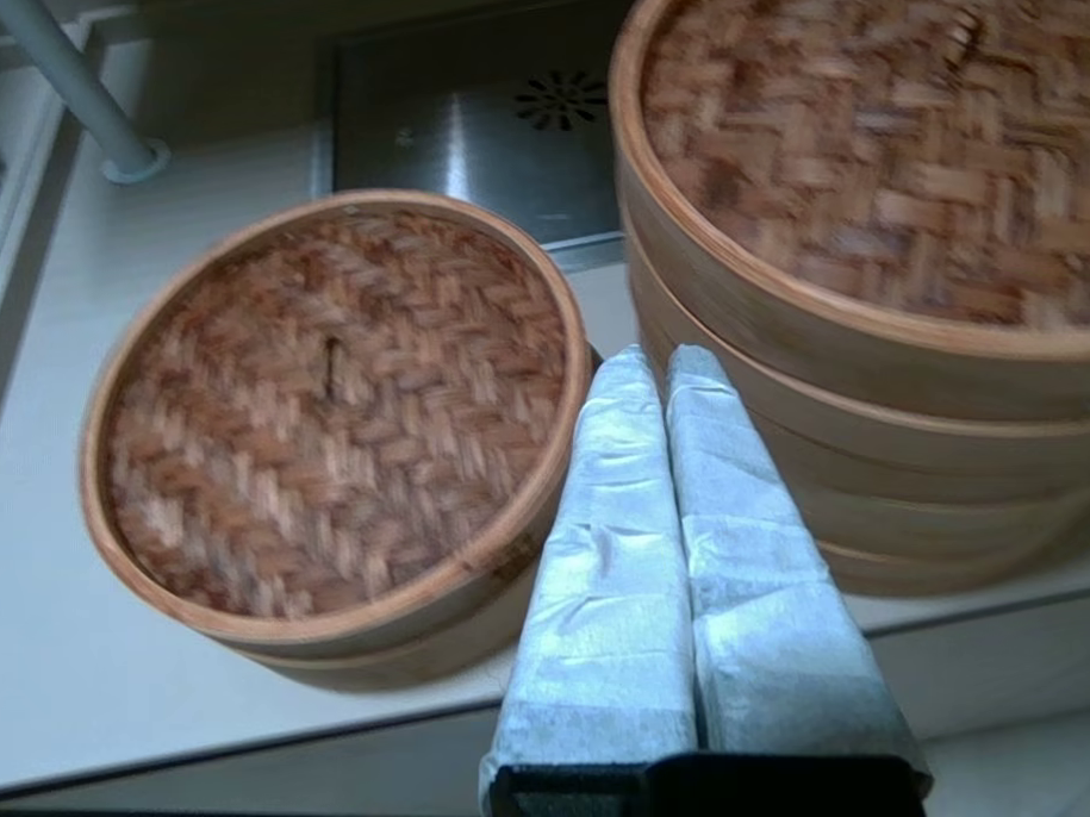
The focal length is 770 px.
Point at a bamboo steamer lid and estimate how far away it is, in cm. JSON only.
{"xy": [338, 398], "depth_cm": 40.3}
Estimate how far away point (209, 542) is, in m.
0.375
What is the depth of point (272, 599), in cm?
35.7
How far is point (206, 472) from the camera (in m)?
0.394
